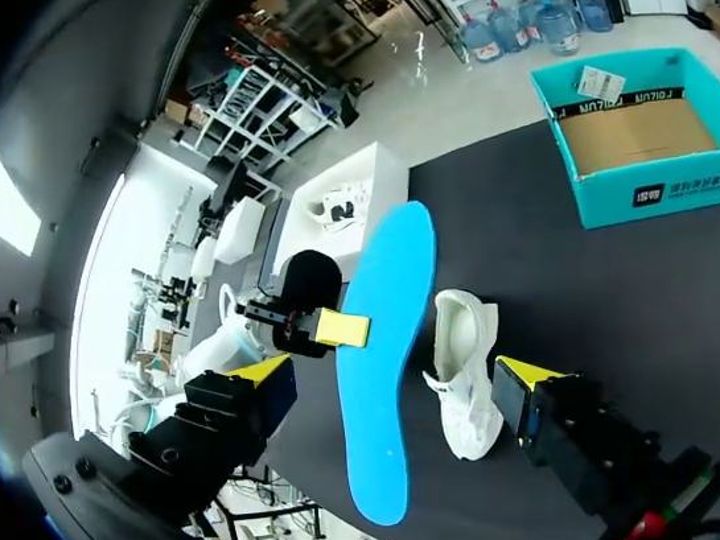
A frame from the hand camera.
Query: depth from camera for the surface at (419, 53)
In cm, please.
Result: ~257.6 centimeters.
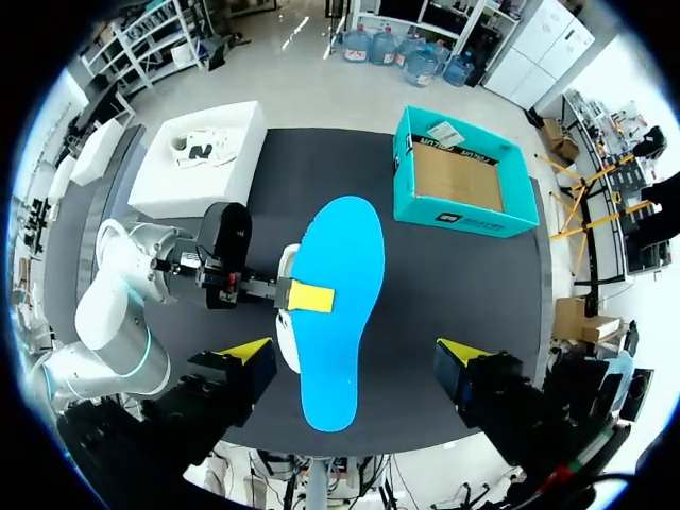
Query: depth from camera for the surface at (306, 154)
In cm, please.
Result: ~58.4 centimeters.
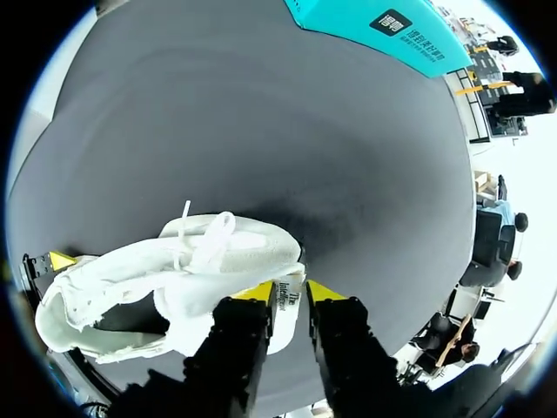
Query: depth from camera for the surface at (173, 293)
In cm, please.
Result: ~10.7 centimeters.
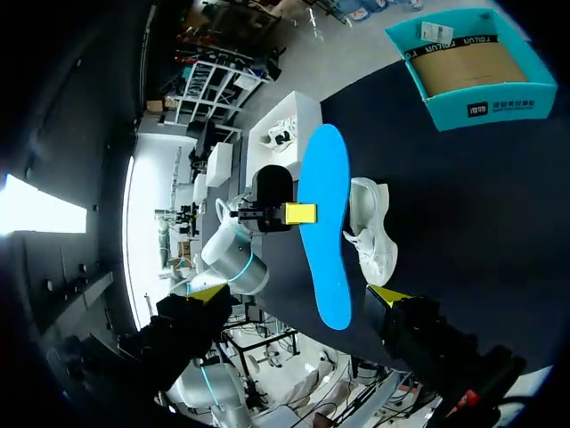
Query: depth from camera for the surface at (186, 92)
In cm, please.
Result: ~254.9 centimeters.
